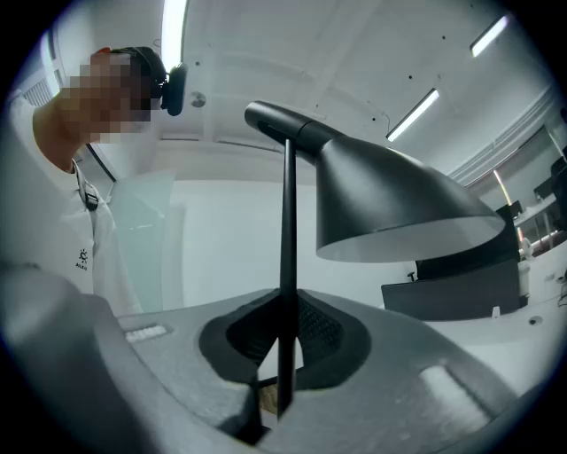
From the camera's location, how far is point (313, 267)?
1650 mm

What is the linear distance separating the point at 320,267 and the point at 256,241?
0.886m

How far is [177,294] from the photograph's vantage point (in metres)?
1.060

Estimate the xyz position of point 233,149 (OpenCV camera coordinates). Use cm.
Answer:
(-96.5, -142.5, 224.2)

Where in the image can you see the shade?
[399, 207]

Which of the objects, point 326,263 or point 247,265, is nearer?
point 247,265

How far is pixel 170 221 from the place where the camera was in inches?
51.41

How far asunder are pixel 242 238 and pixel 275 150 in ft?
6.681

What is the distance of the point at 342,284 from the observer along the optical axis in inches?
65.95

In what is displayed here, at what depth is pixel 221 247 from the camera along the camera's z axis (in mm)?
1403

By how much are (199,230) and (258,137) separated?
2.171 m

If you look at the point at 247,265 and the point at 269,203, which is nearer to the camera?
the point at 247,265

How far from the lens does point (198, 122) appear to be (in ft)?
5.861

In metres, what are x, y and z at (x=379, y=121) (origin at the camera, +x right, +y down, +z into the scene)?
(1.927, -2.110, 1.964)

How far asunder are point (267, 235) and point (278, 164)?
153.3 cm

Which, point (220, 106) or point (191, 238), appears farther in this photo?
point (220, 106)

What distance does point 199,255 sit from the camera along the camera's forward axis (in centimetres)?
129.2

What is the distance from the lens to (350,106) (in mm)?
1755

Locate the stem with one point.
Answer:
(288, 239)
